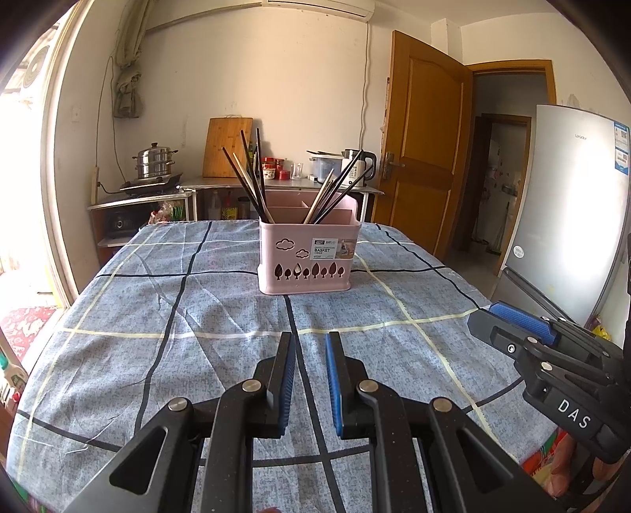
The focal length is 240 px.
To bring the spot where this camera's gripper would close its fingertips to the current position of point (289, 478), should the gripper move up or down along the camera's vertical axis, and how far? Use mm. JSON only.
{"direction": "down", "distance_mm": 121}

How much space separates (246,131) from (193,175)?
1.615 feet

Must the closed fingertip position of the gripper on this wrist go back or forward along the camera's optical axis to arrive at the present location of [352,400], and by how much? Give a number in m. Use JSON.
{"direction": "back", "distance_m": 0.056}

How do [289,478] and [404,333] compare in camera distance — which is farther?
[404,333]

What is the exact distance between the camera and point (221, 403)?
0.223ft

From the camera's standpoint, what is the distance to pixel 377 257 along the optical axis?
1.711ft

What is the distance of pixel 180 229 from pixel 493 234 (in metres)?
4.128

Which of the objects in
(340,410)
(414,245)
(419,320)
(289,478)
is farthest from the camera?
(414,245)

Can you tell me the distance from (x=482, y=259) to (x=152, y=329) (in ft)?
11.998

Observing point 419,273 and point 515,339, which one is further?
point 419,273

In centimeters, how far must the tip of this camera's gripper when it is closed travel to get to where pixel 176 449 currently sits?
9.3

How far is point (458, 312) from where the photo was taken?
0.357 meters

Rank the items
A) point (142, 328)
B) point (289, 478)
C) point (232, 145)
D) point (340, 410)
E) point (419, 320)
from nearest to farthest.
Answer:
point (340, 410) < point (289, 478) < point (142, 328) < point (419, 320) < point (232, 145)

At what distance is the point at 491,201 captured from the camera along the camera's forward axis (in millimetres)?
2783

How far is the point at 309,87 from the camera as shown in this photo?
4.464ft

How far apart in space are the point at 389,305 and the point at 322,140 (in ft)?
5.284

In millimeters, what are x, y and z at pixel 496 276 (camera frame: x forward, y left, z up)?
(2360, -2256, 5)

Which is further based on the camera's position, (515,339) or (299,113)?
(299,113)

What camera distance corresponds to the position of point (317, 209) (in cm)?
34.5

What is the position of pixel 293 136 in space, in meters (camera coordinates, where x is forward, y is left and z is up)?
(1.530, 0.140, 1.003)

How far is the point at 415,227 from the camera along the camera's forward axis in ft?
5.578

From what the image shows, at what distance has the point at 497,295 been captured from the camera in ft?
2.830

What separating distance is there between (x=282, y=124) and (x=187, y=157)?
0.723 meters

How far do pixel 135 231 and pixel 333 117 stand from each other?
1.585 metres

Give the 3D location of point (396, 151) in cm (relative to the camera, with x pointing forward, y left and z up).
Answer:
(138.4, -55.6, 82.3)

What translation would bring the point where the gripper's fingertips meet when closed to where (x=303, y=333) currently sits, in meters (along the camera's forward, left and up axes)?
(0.161, 0.012, -0.035)

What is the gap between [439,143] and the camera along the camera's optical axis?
1395mm
